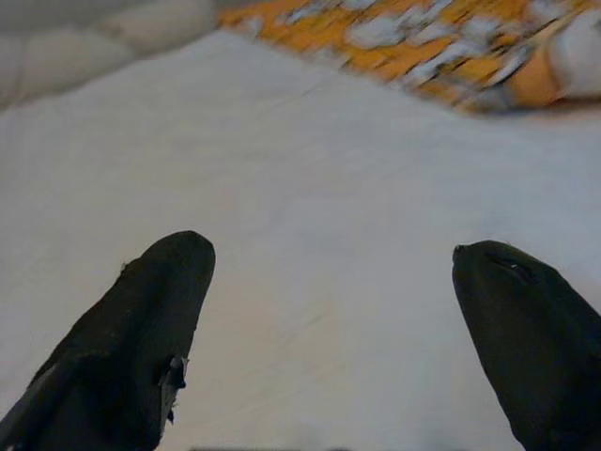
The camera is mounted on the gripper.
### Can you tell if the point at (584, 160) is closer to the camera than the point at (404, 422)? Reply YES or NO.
NO

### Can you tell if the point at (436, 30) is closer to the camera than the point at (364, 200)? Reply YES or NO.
NO

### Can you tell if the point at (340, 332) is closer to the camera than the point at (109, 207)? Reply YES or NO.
YES

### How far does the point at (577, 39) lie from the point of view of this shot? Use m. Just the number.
0.44

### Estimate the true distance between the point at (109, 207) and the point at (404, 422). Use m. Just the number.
0.44

